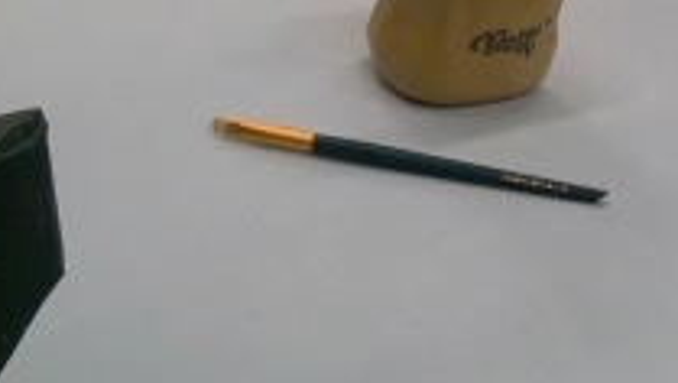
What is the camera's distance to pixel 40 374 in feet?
0.605

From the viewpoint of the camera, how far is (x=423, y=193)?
258 millimetres

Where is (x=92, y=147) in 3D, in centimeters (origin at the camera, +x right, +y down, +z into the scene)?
(-9.3, -1.7, 26.5)

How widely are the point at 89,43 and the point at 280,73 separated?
0.095 m

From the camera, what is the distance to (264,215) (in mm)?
242

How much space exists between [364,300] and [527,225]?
70 millimetres

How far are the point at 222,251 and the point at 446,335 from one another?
74mm

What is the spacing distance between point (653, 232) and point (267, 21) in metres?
0.217

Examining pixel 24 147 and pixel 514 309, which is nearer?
pixel 24 147

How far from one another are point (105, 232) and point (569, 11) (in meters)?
0.304

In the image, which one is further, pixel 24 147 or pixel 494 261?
pixel 494 261

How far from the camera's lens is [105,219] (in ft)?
0.767

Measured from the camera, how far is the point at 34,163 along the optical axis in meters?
0.084

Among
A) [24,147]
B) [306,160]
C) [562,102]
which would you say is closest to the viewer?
[24,147]

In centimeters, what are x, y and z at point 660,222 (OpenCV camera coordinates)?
(11.5, 1.1, 25.5)

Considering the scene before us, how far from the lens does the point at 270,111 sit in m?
0.294

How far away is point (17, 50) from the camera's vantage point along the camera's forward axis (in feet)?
1.058

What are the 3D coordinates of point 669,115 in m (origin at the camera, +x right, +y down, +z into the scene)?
(0.150, -0.035, 0.318)

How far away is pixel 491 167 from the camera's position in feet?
0.869

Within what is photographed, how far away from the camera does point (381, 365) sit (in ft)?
0.641

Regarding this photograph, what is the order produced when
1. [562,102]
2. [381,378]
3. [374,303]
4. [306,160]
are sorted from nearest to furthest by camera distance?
[381,378], [374,303], [306,160], [562,102]

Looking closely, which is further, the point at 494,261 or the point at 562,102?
the point at 562,102

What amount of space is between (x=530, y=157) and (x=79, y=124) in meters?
0.180
